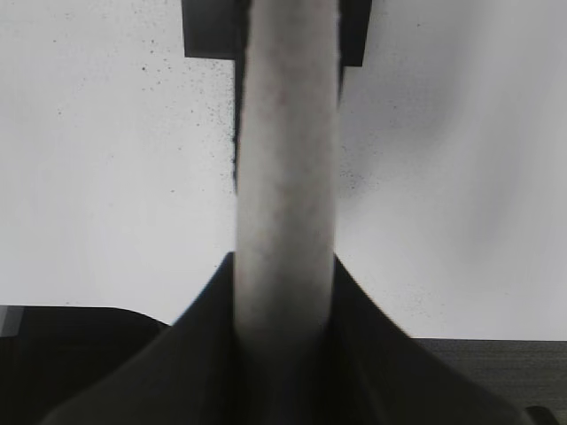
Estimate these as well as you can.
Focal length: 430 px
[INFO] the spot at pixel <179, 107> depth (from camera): 20.8 centimeters
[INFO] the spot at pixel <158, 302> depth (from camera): 27.8 centimeters
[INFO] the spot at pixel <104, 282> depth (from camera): 26.8 centimeters
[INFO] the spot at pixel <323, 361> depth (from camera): 9.4 centimeters
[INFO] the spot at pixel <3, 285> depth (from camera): 26.6 centimeters
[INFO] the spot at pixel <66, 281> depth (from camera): 26.6 centimeters
